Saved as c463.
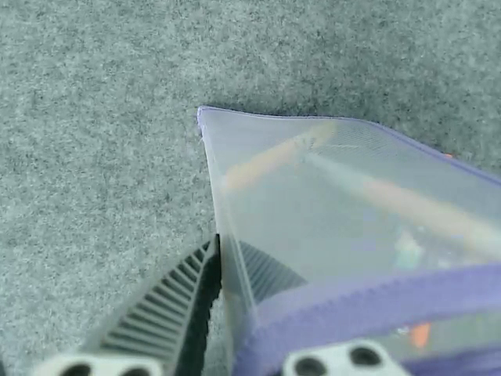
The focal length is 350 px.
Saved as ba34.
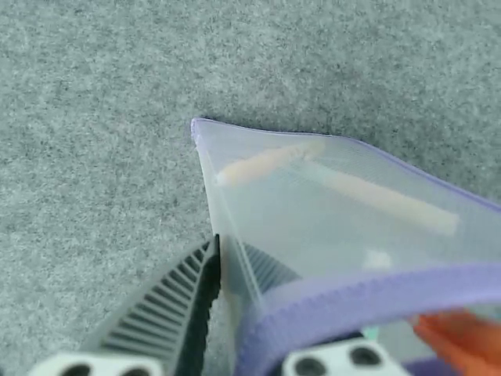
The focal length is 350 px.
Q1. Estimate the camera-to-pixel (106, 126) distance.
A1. around 261mm

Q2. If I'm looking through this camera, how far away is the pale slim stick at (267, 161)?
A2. around 243mm

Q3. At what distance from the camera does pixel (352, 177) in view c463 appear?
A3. around 234mm

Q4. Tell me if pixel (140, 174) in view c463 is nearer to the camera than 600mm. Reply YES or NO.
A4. YES

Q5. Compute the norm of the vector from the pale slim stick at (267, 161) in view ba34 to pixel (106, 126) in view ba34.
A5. around 122mm

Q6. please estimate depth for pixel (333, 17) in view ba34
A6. around 287mm

